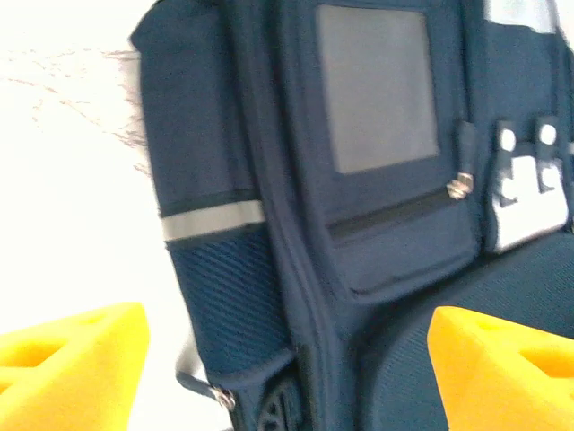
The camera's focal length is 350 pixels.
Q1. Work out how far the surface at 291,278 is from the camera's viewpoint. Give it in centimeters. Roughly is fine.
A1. 16 centimeters

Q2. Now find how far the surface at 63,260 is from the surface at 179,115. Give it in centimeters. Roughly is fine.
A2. 8 centimeters

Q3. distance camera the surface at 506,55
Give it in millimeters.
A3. 235 millimeters

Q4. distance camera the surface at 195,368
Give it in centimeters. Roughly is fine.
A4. 18 centimeters

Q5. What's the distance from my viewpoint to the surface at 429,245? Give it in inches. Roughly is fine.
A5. 8 inches

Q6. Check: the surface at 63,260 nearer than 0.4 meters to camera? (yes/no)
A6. Yes

